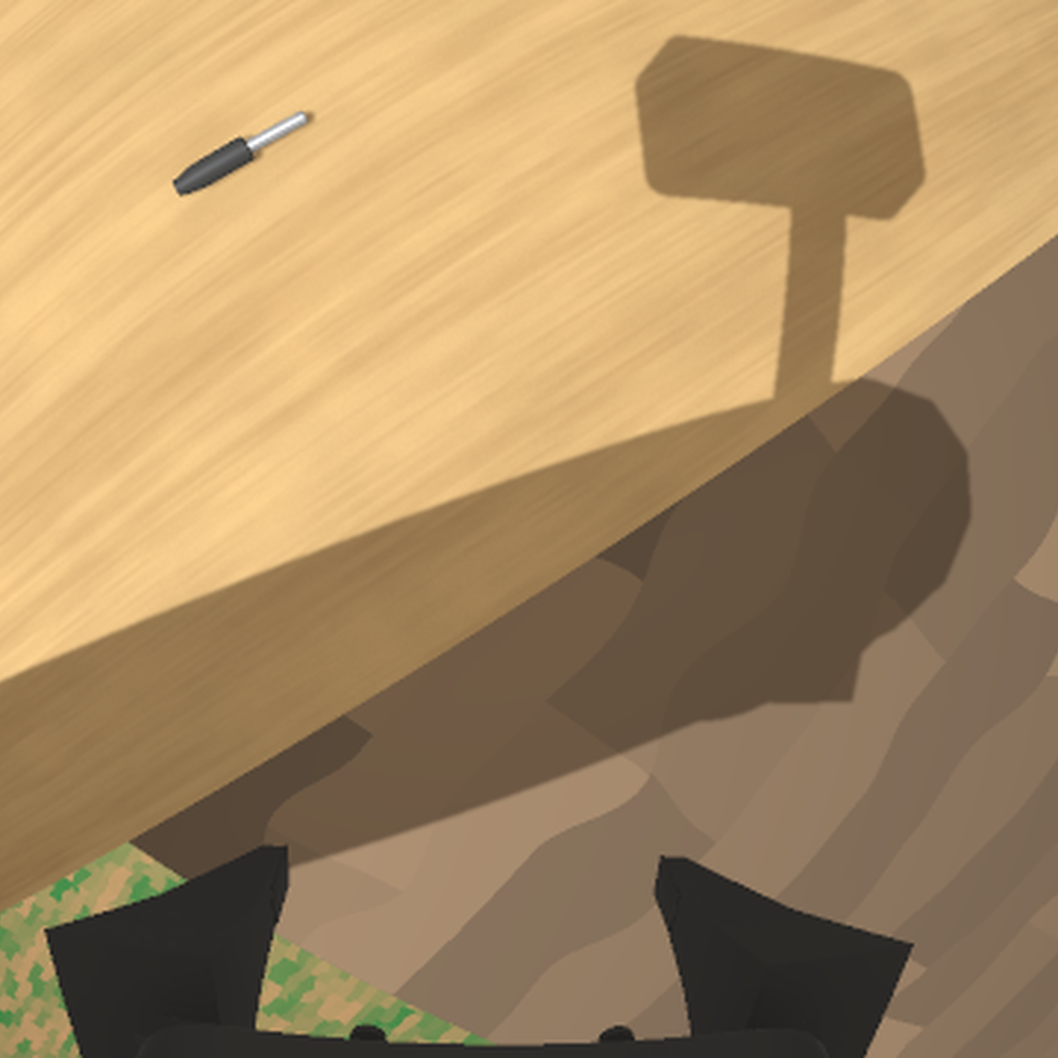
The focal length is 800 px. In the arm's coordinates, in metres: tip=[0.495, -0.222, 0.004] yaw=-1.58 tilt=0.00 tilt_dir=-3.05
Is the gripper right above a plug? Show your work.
Plug: pixel (233, 157)
Where the gripper would land: (466, 714)
Offset right in the image ≈ -0.070 m
Offset up in the image ≈ 0.156 m
Image right, in the arm's axes = (cos(yaw), sin(yaw)) = (cos(-1.58), sin(-1.58)) = (-0.009, -1.000)
Image up, in the arm's axes = (-sin(yaw), cos(yaw)) = (1.000, -0.009)
Move = offset right × image right + offset up × image up = -0.070 × (-0.009, -1.000) + 0.156 × (1.000, -0.009) = (0.157, 0.069) m
Goal = tip + move = (0.495, -0.222) + (0.157, 0.069) = (0.652, -0.153) m
Distance to move = √(0.157² + 0.069²) = 0.171 m
Lined up (within 0.02 m)? 0.171 ≥ 0.02, so no
